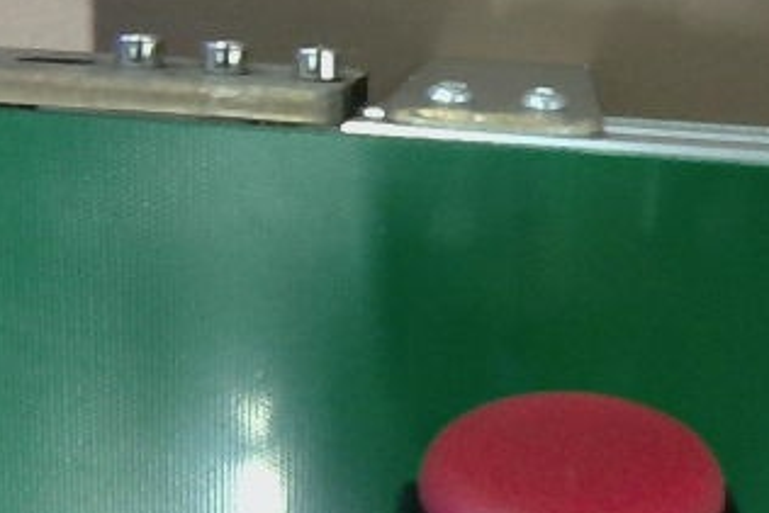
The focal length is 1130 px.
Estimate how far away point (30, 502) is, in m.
0.19
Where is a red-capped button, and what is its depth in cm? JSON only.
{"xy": [575, 487], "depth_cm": 13.9}
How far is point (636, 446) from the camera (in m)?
0.15
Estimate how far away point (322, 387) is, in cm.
18.2
